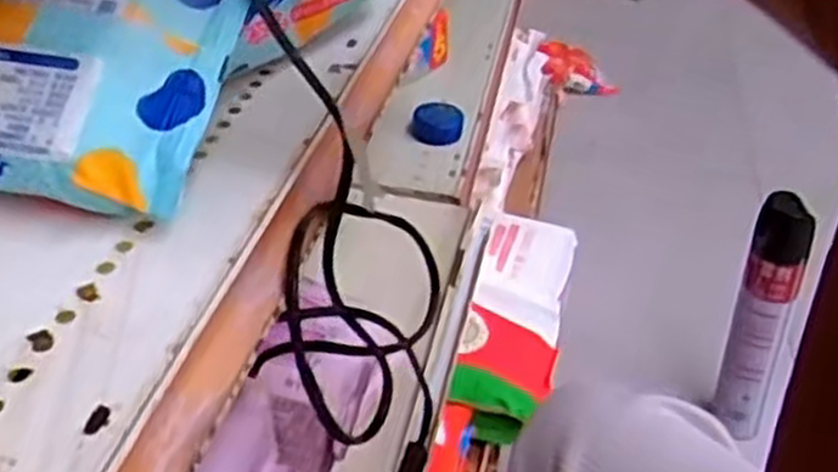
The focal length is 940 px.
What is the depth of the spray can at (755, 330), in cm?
111.1
